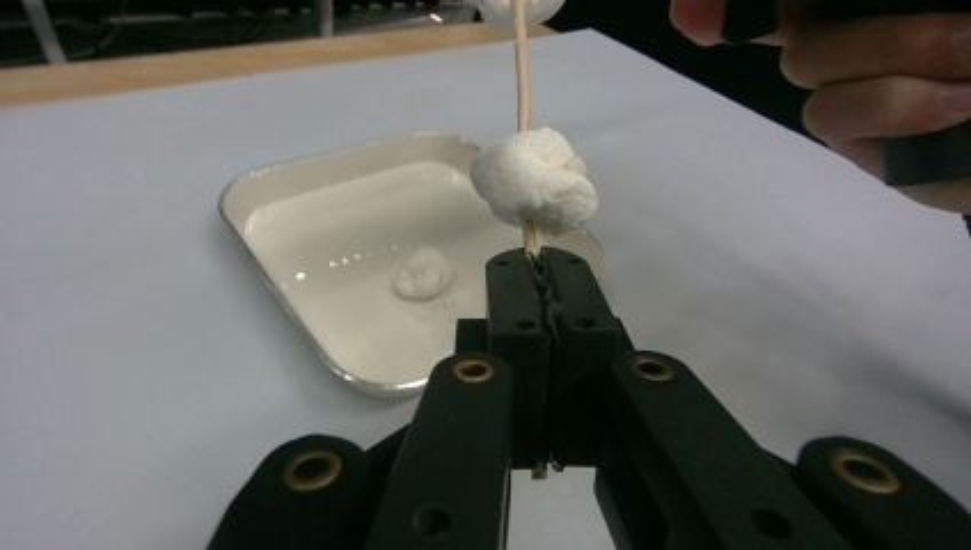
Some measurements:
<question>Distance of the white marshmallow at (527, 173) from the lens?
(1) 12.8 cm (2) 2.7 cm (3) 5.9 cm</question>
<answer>1</answer>
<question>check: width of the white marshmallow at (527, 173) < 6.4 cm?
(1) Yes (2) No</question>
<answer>1</answer>
